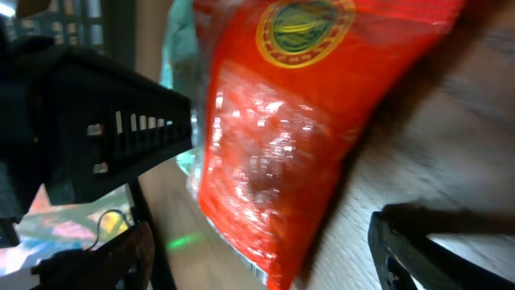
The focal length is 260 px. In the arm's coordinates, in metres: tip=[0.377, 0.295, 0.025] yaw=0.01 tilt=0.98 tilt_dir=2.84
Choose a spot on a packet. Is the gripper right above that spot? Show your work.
Packet: at (281, 136)
Where the gripper would land: (282, 229)
Error right in the image ≈ 0.006 m
Error up in the image ≈ 0.038 m
Image right, in the arm's axes = (cos(yaw), sin(yaw)) = (cos(0.01), sin(0.01)) = (1.000, 0.010)
Image up, in the arm's axes = (-sin(yaw), cos(yaw)) = (-0.010, 1.000)
Move = error right · image right + error up · image up = 0.006 · (1.000, 0.010) + 0.038 · (-0.010, 1.000) = (0.006, 0.038) m
Goal = tip + move = (0.377, 0.295) + (0.006, 0.038) = (0.383, 0.333) m
Distance to move = √(0.006² + 0.038²) = 0.038 m
Lined up (within 0.02 m)? 0.038 ≥ 0.02, so no
